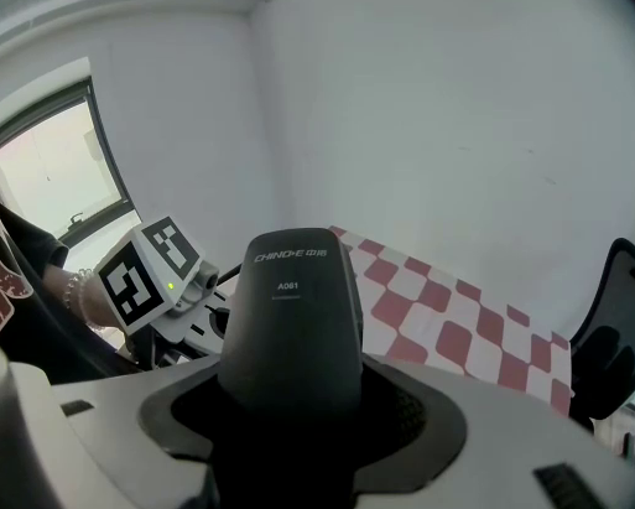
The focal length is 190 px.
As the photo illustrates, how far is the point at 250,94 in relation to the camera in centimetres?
104.2

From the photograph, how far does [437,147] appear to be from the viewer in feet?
2.321

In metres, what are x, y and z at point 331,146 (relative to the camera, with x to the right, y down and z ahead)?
(0.091, -0.644, 1.040)

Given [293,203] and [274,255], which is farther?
[293,203]

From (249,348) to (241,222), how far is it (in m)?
1.502

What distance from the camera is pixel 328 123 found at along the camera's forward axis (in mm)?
957

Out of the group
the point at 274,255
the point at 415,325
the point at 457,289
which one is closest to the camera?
the point at 274,255

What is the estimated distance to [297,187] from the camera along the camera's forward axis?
1.402 metres

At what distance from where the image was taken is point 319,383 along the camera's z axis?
62 millimetres

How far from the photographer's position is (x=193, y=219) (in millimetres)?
1086

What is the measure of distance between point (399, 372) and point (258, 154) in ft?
5.120

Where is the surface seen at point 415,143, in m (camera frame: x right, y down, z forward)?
(0.460, -0.513, 0.757)

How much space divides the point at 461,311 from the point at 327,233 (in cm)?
40.6

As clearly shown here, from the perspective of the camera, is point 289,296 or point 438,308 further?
point 438,308

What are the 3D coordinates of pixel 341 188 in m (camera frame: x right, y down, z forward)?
(0.154, -0.418, 1.163)

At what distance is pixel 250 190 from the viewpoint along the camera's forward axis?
54.10 inches

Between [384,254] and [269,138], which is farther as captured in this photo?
[269,138]

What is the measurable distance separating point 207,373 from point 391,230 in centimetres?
114.5

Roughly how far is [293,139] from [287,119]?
0.143 m

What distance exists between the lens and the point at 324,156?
1.103 meters

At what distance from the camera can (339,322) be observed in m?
0.077

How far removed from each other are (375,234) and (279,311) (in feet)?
3.836

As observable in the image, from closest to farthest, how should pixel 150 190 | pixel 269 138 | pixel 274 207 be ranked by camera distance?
pixel 150 190 < pixel 269 138 < pixel 274 207
